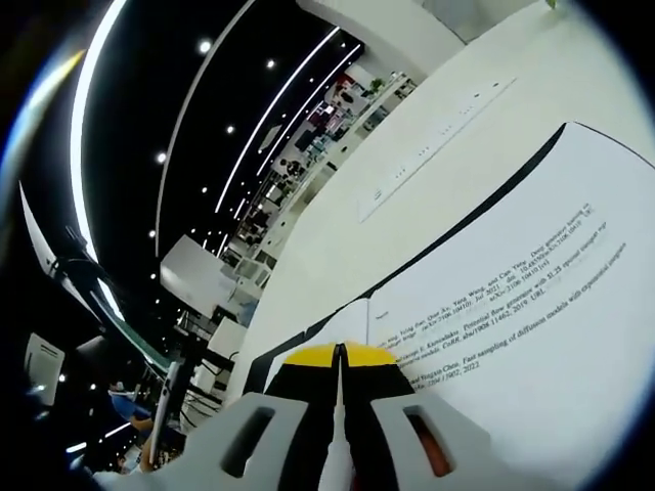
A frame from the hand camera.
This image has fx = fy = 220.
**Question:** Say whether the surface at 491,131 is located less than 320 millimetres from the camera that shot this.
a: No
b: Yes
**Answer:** b: Yes

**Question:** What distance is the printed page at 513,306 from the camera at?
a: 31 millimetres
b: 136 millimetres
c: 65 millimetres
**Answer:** c: 65 millimetres

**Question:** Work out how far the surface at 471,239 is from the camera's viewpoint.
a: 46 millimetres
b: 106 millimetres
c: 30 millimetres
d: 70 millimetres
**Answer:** b: 106 millimetres

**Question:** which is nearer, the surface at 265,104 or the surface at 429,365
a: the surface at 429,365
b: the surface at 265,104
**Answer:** a: the surface at 429,365

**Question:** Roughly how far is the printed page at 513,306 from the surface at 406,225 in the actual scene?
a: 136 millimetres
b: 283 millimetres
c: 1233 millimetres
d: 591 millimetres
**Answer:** a: 136 millimetres

